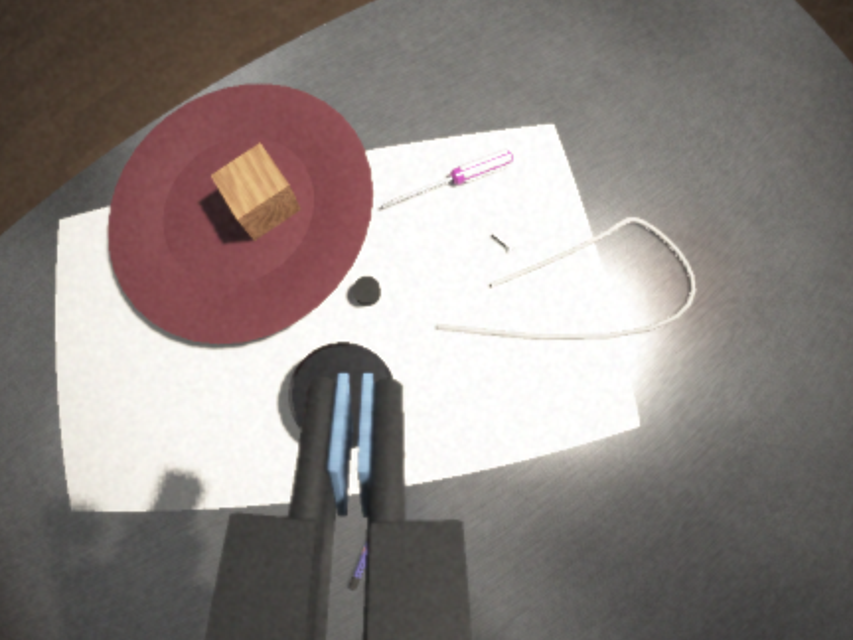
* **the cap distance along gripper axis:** 241 millimetres.
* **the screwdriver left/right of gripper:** Right.
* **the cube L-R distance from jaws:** Left by 105 millimetres.
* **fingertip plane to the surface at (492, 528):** 92 millimetres.
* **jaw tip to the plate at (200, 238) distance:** 362 millimetres.
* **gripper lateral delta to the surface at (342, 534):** Left by 30 millimetres.
